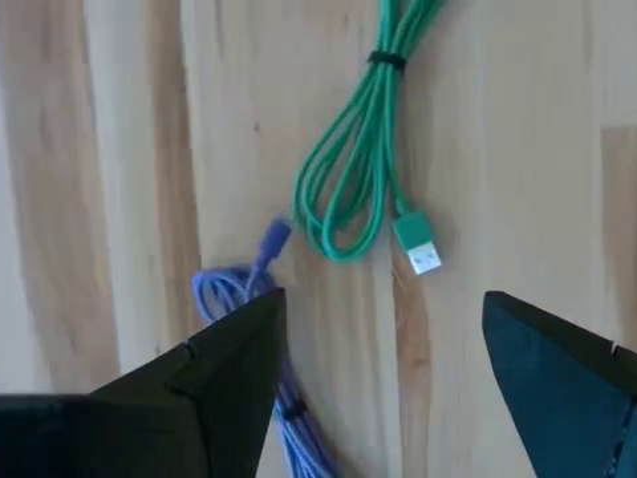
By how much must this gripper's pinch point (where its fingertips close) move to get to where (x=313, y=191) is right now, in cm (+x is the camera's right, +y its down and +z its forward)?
(-1.9, -4.1, 8.3)

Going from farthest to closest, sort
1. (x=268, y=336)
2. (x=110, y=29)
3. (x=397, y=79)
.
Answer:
1. (x=110, y=29)
2. (x=397, y=79)
3. (x=268, y=336)

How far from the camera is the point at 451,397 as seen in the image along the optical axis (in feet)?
0.639

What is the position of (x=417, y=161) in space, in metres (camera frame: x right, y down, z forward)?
(0.044, -0.035, 0.190)

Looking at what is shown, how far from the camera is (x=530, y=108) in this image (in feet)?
0.599

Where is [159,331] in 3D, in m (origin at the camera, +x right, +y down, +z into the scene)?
(-0.075, 0.044, 0.209)

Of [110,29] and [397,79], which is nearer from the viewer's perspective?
[397,79]

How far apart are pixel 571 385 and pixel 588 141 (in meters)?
0.151

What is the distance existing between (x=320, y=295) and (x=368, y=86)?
94 mm

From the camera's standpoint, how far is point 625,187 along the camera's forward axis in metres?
0.180

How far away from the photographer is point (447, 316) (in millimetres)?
193

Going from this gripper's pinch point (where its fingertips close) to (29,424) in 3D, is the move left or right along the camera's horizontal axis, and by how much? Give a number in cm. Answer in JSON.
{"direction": "left", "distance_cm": 4.1}

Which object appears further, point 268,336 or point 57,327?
point 57,327

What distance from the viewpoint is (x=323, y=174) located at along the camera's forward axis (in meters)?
0.190

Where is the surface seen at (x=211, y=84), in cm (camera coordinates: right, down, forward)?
(-4.8, -7.0, 19.8)

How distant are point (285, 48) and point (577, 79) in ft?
0.423

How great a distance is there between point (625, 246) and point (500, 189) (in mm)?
61

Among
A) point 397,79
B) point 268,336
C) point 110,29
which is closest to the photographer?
point 268,336

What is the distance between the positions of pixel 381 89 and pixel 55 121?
152mm

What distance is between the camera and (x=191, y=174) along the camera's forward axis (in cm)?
20.2

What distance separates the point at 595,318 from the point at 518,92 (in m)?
0.107

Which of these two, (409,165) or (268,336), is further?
(409,165)

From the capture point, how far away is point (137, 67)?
0.202 meters

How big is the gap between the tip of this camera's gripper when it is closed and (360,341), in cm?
9.4

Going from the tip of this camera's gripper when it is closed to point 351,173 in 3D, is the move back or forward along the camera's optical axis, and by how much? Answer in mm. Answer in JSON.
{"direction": "forward", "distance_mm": 79}

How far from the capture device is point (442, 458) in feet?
0.647

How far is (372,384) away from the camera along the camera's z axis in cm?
19.9
